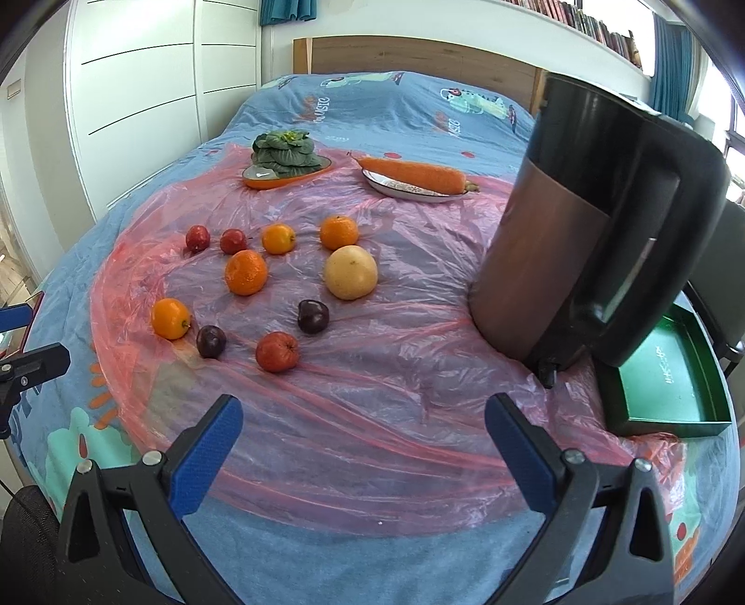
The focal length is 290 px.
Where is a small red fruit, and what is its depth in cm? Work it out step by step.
Position in the image: (278, 352)
Endpoints: (255, 352), (299, 352)
Size in the image = 299 − 255 = 44 px
Actual size ≈ 3.4 cm
Distance from the camera = focal length × actual size / size in the image = 290 × 3.4 / 44 = 22.4 cm
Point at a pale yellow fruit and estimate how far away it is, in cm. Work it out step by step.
Position in the image: (350, 272)
Endpoints: (326, 285), (374, 260)
Size in the image = √((374 − 326)² + (285 − 260)²) = 54 px
Actual size ≈ 5.1 cm
Distance from the camera = focal length × actual size / size in the image = 290 × 5.1 / 54 = 27.4 cm
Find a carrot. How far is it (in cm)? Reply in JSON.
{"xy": [441, 179], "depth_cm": 42.2}
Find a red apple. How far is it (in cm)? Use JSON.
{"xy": [198, 236], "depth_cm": 31.0}
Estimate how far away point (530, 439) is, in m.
0.072
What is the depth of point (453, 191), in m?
0.425
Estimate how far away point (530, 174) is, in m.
0.167
